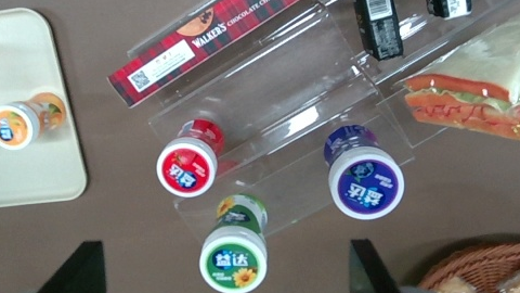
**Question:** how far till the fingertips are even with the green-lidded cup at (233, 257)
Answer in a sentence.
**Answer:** The along-axis distance from the fingertips to the green-lidded cup at (233, 257) works out to 170 millimeters.

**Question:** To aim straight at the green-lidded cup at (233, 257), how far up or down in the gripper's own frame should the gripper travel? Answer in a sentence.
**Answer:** Viewed through the wrist-mounted camera, the green-lidded cup at (233, 257) is displaced vertically from the gripper's boresight by 96 millimeters down.

